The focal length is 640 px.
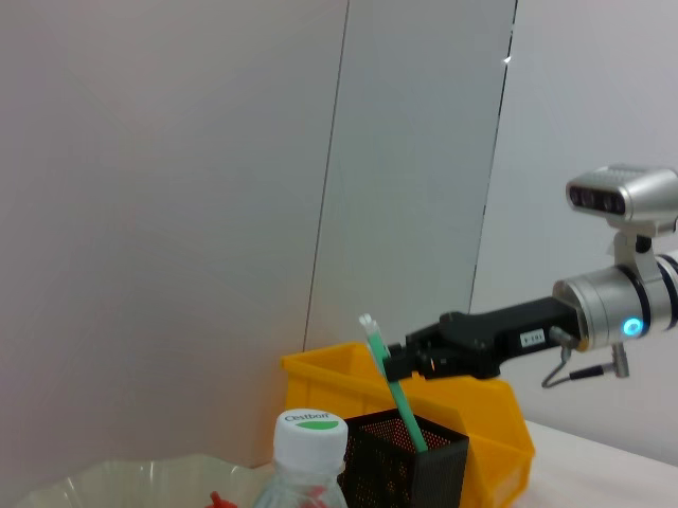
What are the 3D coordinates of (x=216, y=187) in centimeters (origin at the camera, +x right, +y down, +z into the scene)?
(-9.9, -5.9, 55.2)

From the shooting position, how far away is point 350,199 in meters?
0.716

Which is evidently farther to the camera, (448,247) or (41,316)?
(448,247)

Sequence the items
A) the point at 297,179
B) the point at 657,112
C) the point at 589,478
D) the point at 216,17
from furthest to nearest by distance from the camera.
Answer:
1. the point at 657,112
2. the point at 589,478
3. the point at 297,179
4. the point at 216,17

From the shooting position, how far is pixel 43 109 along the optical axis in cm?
42.2

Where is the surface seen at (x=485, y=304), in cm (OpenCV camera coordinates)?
(24.1, 7.5, 101.3)

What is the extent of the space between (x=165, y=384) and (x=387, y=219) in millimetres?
352

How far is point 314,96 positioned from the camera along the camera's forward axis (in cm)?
63.8

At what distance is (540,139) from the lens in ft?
3.156

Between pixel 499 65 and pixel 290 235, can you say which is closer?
pixel 290 235

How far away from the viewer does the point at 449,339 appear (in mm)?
473

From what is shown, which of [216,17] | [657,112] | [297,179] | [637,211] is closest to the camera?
[637,211]

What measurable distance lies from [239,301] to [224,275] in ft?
0.113

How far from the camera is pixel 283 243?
63.6cm

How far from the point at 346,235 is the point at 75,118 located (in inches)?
13.61

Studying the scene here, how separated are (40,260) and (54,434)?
0.423ft

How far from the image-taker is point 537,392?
0.970 metres

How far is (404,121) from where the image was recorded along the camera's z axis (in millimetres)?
781

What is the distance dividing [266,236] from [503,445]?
0.310 metres

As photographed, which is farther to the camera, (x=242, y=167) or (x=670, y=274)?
(x=242, y=167)

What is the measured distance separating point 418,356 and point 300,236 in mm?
218

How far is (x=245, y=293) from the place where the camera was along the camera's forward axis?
1.979 feet

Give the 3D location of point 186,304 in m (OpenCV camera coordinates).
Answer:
(-0.123, 0.040, 0.547)
